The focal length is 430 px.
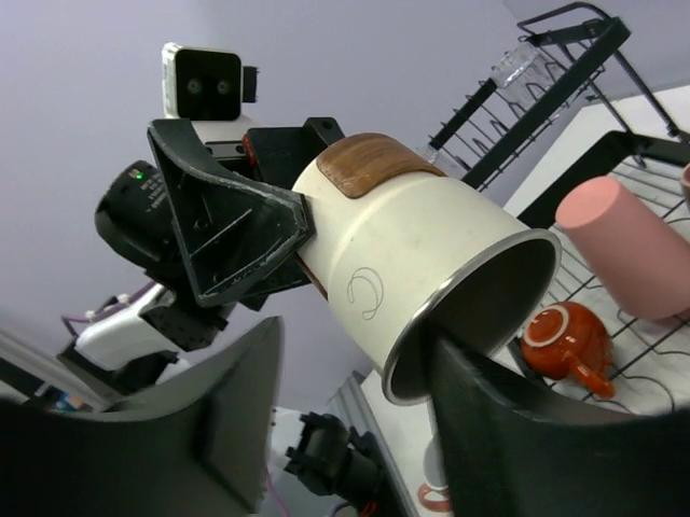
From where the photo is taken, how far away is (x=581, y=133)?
763mm

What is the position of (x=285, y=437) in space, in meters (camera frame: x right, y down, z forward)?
(-0.089, 0.225, 0.551)

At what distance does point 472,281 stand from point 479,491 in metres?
0.117

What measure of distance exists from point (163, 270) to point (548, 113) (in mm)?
343

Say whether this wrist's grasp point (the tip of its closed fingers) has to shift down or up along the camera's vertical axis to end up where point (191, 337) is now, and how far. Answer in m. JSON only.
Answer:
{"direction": "down", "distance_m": 0.044}

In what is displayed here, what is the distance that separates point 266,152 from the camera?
10.20 inches

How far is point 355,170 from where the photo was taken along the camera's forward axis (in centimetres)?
15.4

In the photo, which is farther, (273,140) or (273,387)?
(273,140)

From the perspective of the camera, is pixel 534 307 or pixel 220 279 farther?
pixel 220 279

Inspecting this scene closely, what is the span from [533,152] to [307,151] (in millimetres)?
696

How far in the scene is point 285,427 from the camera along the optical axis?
0.555 metres

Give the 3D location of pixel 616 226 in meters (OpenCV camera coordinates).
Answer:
(0.223, -0.033, 0.357)

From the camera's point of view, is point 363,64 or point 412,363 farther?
point 363,64

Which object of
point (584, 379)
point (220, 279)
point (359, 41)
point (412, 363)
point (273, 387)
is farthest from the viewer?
point (359, 41)

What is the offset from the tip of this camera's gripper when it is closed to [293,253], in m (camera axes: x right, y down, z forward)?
(-0.023, -0.023, 0.027)

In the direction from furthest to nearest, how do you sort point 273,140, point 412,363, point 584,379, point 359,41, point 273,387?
point 359,41, point 584,379, point 273,140, point 412,363, point 273,387

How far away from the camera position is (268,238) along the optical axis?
0.172m

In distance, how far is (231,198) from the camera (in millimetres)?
190

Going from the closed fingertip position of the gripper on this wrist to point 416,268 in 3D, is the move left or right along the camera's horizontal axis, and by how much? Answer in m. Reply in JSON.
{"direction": "right", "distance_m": 0.020}

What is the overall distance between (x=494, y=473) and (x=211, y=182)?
0.169m

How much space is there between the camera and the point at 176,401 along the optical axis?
0.073 m

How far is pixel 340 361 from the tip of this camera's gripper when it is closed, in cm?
74.1

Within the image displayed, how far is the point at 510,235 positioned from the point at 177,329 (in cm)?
31.1

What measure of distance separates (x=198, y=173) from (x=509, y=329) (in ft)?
0.502

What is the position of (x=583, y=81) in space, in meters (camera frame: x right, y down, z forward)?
(0.194, -0.155, 0.353)

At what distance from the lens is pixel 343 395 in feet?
2.810

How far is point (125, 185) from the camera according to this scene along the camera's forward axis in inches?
11.11
